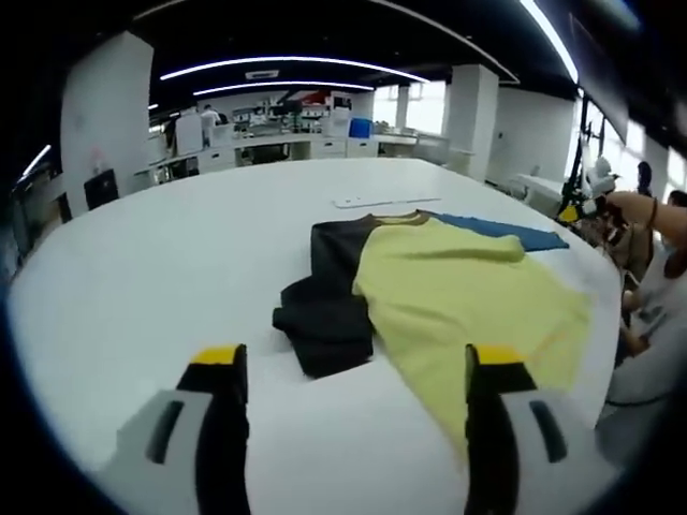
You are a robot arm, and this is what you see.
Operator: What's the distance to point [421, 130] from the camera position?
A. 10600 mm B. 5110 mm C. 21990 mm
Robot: B
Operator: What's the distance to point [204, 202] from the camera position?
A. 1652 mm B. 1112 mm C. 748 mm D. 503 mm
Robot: D
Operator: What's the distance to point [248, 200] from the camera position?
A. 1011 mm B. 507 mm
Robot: B
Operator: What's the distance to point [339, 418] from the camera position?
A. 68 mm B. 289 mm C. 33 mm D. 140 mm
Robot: D
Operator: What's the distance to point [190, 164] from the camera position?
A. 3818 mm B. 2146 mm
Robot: B
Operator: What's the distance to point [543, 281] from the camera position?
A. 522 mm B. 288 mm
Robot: B
